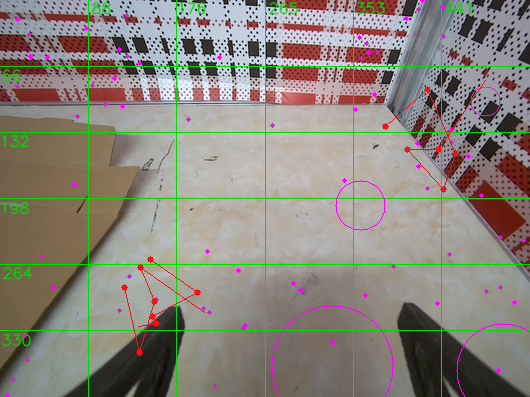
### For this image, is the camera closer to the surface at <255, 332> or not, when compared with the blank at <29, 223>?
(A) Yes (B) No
A

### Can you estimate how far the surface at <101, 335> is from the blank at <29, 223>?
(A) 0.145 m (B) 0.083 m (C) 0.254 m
A

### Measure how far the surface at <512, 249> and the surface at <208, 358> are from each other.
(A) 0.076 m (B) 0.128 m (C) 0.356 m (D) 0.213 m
C

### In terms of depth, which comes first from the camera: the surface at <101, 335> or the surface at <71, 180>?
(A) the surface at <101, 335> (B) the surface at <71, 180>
A

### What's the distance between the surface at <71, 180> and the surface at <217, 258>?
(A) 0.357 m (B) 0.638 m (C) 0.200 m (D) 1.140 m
C

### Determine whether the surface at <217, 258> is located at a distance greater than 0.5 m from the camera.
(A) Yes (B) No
B

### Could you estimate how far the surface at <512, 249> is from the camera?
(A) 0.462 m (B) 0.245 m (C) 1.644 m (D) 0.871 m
B

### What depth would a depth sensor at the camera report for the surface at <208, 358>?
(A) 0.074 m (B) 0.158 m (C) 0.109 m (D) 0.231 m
B

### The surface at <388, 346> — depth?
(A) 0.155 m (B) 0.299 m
A

